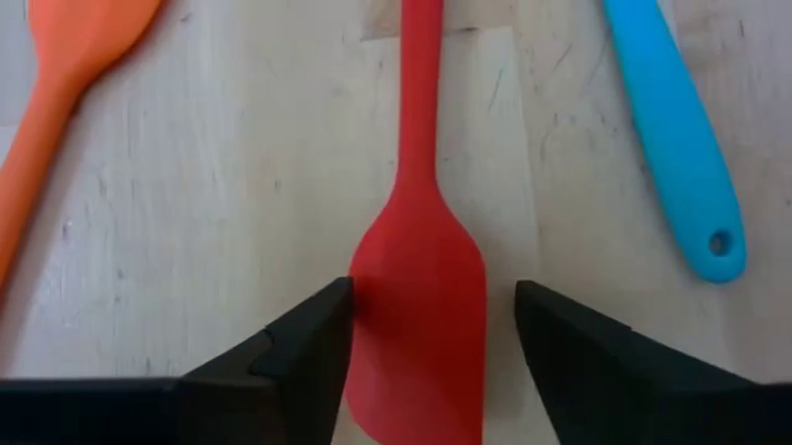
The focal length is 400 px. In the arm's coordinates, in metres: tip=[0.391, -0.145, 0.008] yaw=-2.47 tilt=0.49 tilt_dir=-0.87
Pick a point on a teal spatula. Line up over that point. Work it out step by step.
Teal spatula: at (676, 130)
Going straight down, the gripper lands at: (436, 296)
Error right in the picture ≈ 0.063 m
Error up in the picture ≈ 0.042 m
Picture right, in the arm's axes = (cos(yaw), sin(yaw)) = (cos(-2.47), sin(-2.47)) = (-0.783, -0.622)
Picture up, in the arm's axes = (-sin(yaw), cos(yaw)) = (0.622, -0.783)
Move = error right × picture right + error up × picture up = 0.063 × (-0.783, -0.622) + 0.042 × (0.622, -0.783) = (-0.023, -0.072) m
New position = tip + move = (0.391, -0.145) + (-0.023, -0.072) = (0.368, -0.217) m
Length of the move = √((-0.023)² + (-0.072)²) = 0.076 m
Lined up before the move (within 0.02 m)? 0.076 ≥ 0.02, so no
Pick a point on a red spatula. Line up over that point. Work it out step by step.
Red spatula: at (415, 308)
Going straight down, the gripper lands at: (436, 296)
Error right in the picture ≈ -0.005 m
Error up in the picture ≈ -0.002 m
Picture right, in the arm's axes = (cos(yaw), sin(yaw)) = (cos(-2.47), sin(-2.47)) = (-0.783, -0.622)
Picture up, in the arm's axes = (-sin(yaw), cos(yaw)) = (0.622, -0.783)
Move = error right × picture right + error up × picture up = -0.005 × (-0.783, -0.622) + (-0.002) × (0.622, -0.783) = (0.003, 0.005) m
New position = tip + move = (0.391, -0.145) + (0.003, 0.005) = (0.394, -0.140) m
Length of the move = √(0.003² + 0.005²) = 0.006 m
Lined up before the move (within 0.02 m)? 0.006 < 0.02, so yes
